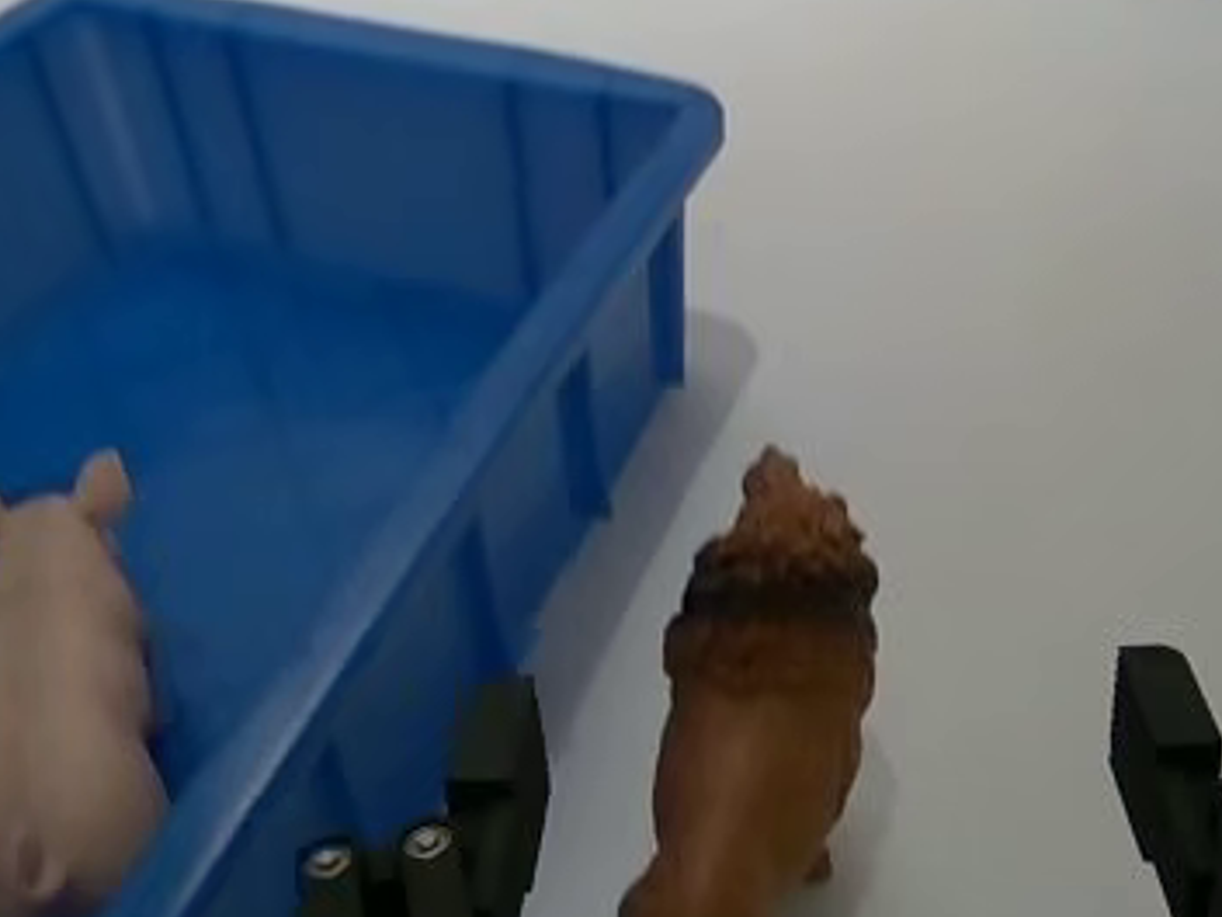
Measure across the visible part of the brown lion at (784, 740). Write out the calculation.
Actual size ≈ 3.0 cm
Edges: (668, 722), (859, 753)
Apparent size = √((859 − 668)² + (753 − 722)²) = 193 px
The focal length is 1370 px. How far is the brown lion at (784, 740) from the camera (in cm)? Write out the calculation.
Depth = focal length × actual size ÷ apparent size = 1370 × 3.0 ÷ 193 = 21.3 cm
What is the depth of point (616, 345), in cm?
28.9
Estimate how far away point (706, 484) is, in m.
0.32
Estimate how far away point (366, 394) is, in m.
0.33
